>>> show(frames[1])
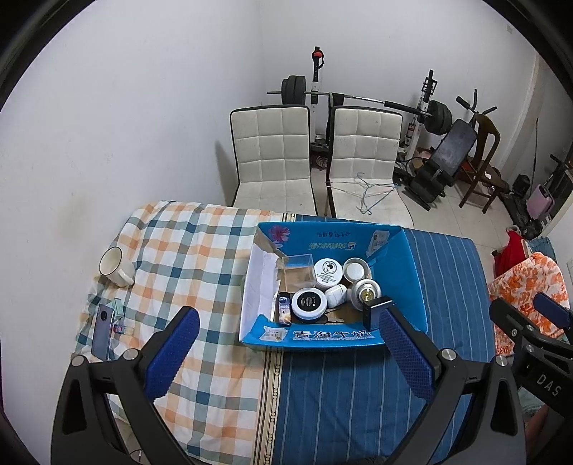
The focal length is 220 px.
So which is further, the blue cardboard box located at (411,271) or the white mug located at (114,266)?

white mug

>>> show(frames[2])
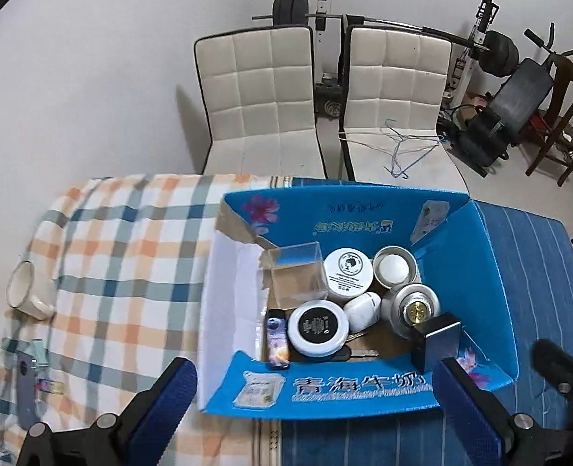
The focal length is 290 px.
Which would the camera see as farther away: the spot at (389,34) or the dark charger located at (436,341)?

spot at (389,34)

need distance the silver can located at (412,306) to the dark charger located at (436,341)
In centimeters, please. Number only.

5.3

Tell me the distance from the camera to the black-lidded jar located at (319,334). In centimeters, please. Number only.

32.6

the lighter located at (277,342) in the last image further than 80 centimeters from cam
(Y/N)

N

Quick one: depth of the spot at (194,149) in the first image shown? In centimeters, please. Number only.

92.1

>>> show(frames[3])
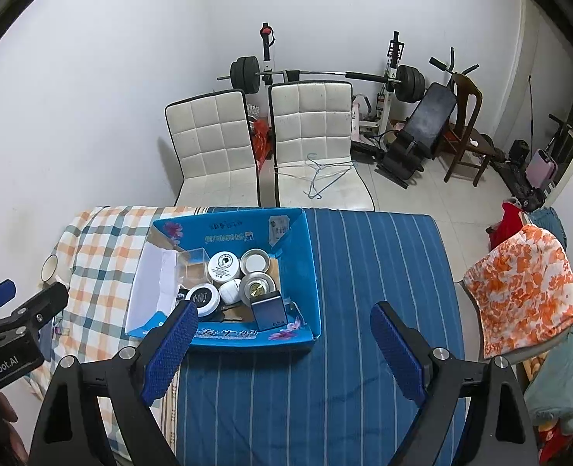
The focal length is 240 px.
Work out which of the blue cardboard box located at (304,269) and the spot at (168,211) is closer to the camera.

blue cardboard box located at (304,269)

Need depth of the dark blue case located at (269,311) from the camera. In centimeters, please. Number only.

38.6

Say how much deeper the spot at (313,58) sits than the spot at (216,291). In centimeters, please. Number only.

118.1

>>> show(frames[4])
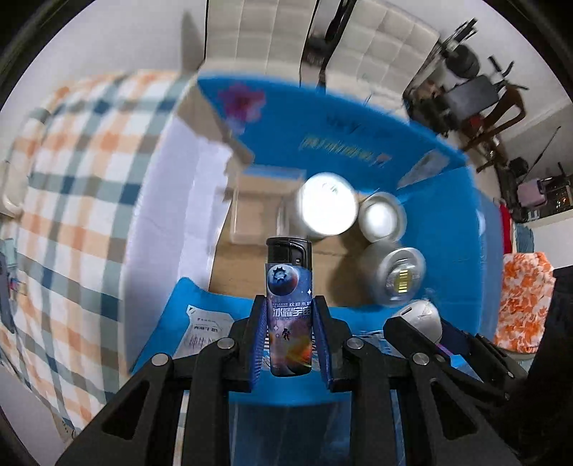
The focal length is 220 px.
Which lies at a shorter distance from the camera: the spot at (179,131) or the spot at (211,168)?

spot at (179,131)

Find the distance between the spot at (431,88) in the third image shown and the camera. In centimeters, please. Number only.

139.0

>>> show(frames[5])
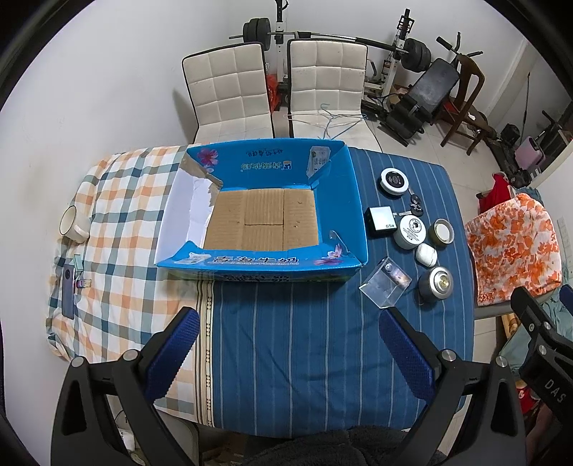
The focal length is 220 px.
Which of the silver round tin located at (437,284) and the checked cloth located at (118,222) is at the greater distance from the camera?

checked cloth

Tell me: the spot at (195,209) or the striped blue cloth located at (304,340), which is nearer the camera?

striped blue cloth located at (304,340)

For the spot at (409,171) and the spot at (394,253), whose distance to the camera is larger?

spot at (409,171)

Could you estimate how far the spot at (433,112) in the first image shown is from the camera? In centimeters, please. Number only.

132.9

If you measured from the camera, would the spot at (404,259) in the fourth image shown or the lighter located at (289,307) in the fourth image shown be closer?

lighter located at (289,307) in the fourth image shown

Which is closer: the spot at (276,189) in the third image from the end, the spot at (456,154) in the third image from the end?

spot at (276,189) in the third image from the end

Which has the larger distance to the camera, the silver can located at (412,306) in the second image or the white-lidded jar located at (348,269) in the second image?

white-lidded jar

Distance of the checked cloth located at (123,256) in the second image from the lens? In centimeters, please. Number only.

44.8

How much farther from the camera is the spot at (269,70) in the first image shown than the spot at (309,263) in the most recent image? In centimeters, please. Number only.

125.3

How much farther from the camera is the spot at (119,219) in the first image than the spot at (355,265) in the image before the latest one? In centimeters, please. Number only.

28.7

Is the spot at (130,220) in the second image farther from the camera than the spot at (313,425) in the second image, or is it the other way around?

spot at (130,220) in the second image

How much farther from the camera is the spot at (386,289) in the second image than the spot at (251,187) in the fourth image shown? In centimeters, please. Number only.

11.9

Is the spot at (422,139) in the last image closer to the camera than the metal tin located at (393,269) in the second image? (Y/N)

N

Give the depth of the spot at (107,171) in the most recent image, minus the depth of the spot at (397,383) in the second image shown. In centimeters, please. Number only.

24.3

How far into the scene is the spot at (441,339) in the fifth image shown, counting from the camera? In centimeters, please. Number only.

36.1

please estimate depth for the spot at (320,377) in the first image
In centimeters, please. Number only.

38.5

